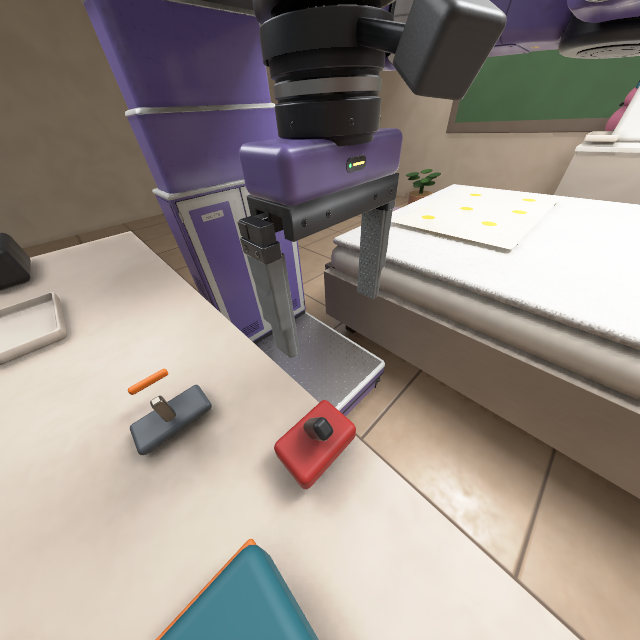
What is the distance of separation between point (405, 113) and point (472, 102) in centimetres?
90.4

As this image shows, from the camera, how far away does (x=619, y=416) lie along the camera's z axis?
68.0 centimetres

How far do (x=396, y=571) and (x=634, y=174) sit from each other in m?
2.836

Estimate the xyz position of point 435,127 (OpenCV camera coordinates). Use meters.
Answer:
(1.582, -2.637, 3.322)

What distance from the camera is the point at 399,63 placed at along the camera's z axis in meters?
0.092

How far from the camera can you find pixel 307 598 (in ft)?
0.726

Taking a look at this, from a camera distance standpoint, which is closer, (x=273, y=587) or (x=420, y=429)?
(x=273, y=587)

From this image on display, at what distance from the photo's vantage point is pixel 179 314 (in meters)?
0.565

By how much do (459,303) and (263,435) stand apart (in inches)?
33.48

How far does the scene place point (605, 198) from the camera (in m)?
1.815

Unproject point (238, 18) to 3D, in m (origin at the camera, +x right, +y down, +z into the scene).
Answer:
(-0.239, -0.884, 0.711)

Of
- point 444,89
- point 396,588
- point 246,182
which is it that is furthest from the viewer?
point 396,588

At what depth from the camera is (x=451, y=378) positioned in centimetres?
105.0

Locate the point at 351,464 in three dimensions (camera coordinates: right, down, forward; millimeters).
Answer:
(39, 181, 304)

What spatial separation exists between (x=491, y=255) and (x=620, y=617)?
3.804 ft

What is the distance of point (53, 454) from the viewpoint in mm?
334

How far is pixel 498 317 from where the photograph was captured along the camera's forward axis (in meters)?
0.826

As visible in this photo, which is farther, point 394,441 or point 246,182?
point 394,441

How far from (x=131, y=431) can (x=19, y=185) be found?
4716 millimetres

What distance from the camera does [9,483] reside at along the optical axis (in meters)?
0.309

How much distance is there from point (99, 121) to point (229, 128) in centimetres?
407.1

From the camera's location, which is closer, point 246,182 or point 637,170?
point 246,182

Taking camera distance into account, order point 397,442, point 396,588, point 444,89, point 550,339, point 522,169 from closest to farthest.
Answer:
point 444,89 → point 396,588 → point 550,339 → point 397,442 → point 522,169
